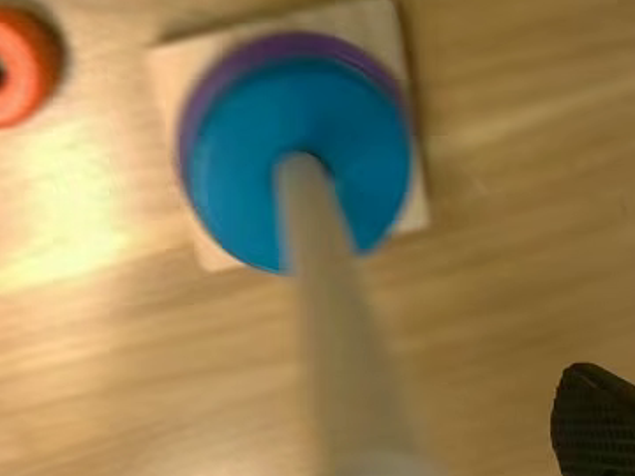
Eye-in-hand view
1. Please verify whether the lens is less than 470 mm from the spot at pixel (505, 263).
yes
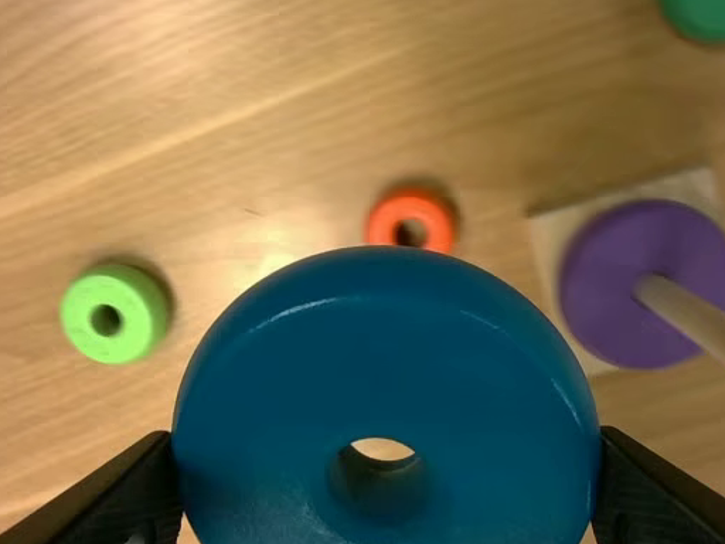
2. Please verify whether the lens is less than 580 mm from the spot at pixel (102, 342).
yes
